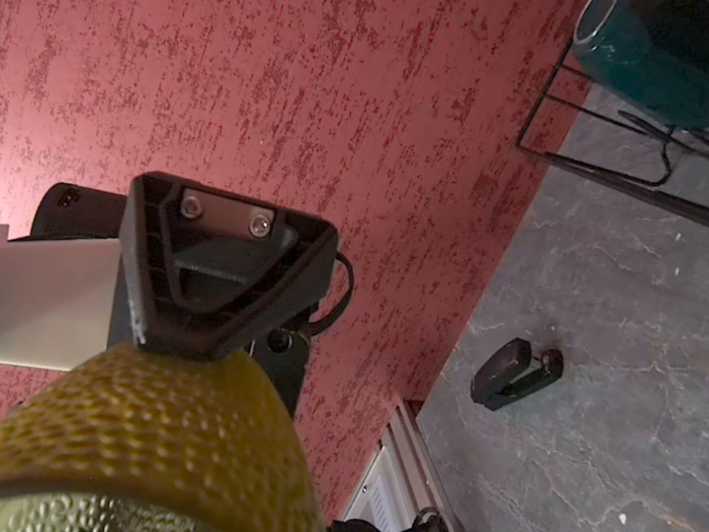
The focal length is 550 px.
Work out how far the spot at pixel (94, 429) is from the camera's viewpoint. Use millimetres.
77
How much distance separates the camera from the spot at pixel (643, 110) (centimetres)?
44.6
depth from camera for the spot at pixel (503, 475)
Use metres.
0.552
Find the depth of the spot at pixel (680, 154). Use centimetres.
48.9
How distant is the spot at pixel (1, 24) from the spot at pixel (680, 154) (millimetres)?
709
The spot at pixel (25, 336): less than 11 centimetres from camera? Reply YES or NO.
NO
